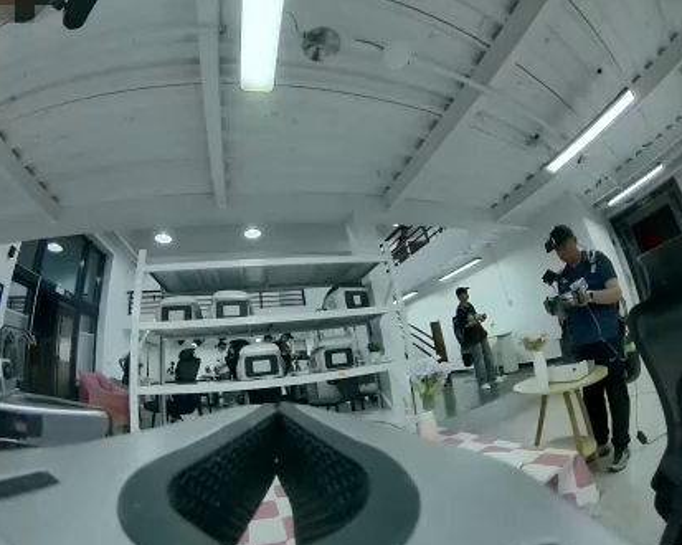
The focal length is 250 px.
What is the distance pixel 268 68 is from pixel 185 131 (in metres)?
0.985

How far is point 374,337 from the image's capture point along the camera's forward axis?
2.377m

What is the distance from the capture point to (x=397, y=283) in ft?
6.697

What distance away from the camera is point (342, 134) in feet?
6.940

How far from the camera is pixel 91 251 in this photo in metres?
4.474

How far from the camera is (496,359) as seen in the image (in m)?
4.415

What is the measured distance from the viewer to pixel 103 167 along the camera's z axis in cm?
152.4

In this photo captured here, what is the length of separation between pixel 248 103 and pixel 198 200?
119.4 cm

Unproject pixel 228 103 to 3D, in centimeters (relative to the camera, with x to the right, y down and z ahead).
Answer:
(-77.0, -128.1, 153.2)

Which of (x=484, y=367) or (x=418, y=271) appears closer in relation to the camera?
(x=484, y=367)

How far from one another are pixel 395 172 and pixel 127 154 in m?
2.675

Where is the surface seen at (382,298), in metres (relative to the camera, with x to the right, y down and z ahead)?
(0.401, 0.244, 2.433)

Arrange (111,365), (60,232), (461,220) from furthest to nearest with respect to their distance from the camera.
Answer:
(111,365) > (461,220) > (60,232)

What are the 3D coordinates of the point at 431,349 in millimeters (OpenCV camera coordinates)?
(1920, 1558, 5079)

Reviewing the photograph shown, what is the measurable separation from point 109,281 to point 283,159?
6281mm

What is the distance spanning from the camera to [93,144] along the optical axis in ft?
4.251

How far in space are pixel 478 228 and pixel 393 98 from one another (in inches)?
107.45

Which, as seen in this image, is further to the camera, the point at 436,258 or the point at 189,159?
the point at 436,258

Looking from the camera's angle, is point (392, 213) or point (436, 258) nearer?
point (392, 213)

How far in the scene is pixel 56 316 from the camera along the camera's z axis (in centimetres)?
308.3

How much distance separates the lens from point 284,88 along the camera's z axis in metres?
1.569

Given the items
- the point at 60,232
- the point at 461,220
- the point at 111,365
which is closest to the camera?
the point at 60,232

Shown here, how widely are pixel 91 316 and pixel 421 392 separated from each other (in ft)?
24.229
